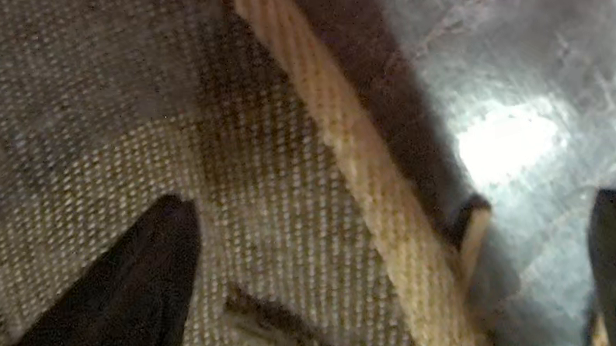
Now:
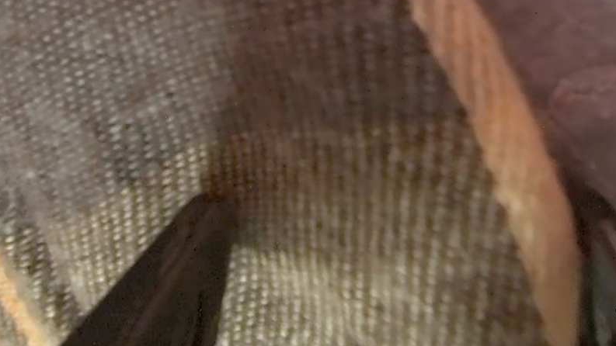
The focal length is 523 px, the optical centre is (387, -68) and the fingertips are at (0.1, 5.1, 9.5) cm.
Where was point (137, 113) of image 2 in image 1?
[38, 128]
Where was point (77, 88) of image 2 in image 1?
out of view
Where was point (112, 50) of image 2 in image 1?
[13, 76]
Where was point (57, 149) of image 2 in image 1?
out of view
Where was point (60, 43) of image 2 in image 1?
out of view
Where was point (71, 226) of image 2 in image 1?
out of view
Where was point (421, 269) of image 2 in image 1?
[278, 209]
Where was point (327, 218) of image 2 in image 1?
[206, 184]
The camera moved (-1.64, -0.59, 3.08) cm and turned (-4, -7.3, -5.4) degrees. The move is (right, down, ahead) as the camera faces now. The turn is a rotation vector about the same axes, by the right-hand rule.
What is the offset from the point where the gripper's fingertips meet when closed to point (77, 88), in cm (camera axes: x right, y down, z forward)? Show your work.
Match in image 1: out of view, so can't triangulate
Depth ≈ 9.0 cm
Right of the camera ≈ -5.3 cm
Down from the camera ≈ 2.5 cm
Offset = (right, down, depth) − fingertips = (-5.3, 2.5, 9.0) − (0.1, 5.1, 9.5) = (-5.4, -2.6, -0.5) cm
Would the fingertips close on that exact spot? no
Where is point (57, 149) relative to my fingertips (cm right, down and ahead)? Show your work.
Match in image 1: out of view, so can't triangulate
Depth ≈ 9.5 cm
Right of the camera ≈ -6.0 cm
Down from the camera ≈ 3.7 cm
Offset = (right, down, depth) − fingertips = (-6.0, 3.7, 9.5) − (0.1, 5.1, 9.5) = (-6.1, -1.4, 0.0) cm
Would the fingertips close on that exact spot? no
